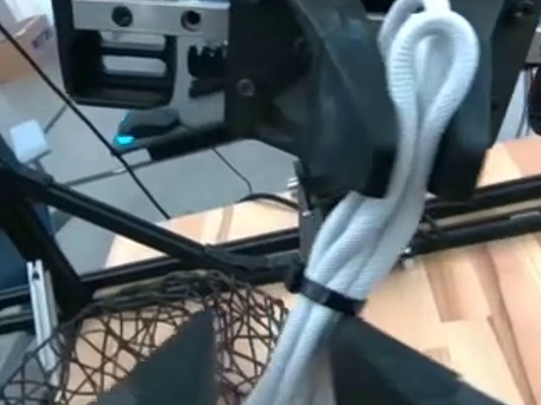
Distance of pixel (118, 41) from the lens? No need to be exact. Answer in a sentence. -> From the viewpoint of this photo, pixel (118, 41) is 7 inches away.
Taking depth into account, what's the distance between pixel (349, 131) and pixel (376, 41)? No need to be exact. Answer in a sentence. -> The segment joining pixel (349, 131) and pixel (376, 41) has a length of 1 inch.
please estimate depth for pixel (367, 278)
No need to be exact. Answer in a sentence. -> The camera sees pixel (367, 278) at a depth of 4 inches.
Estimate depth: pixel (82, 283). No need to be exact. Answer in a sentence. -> From the look of it, pixel (82, 283) is 27 inches from the camera.
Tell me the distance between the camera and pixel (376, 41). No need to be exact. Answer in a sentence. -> The range from the camera to pixel (376, 41) is 4 inches.
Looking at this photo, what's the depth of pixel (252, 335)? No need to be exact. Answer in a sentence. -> The camera sees pixel (252, 335) at a depth of 22 inches.
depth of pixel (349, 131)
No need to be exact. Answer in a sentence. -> In camera coordinates, pixel (349, 131) has a depth of 4 inches.
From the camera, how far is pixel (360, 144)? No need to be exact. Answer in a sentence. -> Measured from the camera, pixel (360, 144) is 4 inches away.
